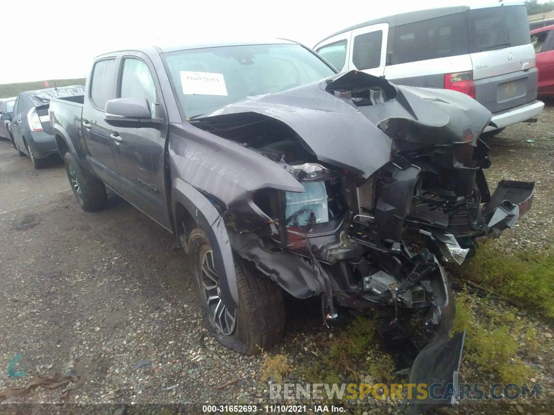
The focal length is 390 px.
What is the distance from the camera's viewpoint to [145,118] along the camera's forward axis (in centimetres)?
273

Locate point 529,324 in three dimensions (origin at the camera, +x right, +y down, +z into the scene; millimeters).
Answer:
(1590, 738, 2434)

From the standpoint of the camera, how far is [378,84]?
2.50 meters

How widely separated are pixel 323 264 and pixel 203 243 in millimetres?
869

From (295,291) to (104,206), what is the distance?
4.26 metres

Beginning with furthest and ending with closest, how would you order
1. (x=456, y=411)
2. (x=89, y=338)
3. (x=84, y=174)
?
(x=84, y=174)
(x=89, y=338)
(x=456, y=411)

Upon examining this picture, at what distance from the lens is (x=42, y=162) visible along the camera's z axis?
8289 mm

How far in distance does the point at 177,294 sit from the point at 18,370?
1.15m

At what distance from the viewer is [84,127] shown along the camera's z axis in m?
4.23

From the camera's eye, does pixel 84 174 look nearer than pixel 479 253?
No

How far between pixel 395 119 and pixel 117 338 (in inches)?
93.6

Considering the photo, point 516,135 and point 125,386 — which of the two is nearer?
point 125,386

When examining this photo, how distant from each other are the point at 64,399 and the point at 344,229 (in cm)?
191

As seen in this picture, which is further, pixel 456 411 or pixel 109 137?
pixel 109 137

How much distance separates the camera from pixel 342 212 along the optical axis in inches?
81.6

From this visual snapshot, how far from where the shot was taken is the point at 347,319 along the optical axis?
254cm

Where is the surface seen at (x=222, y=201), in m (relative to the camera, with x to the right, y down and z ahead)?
(-0.28, -0.03, 1.99)

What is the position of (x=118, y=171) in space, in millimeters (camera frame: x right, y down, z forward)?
(-1486, -337, 3623)

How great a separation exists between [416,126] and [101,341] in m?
2.54

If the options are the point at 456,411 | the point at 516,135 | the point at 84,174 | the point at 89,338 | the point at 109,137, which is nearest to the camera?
the point at 456,411

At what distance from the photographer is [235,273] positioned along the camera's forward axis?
201 centimetres

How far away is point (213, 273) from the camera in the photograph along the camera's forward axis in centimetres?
246

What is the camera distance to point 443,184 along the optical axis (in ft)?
8.07
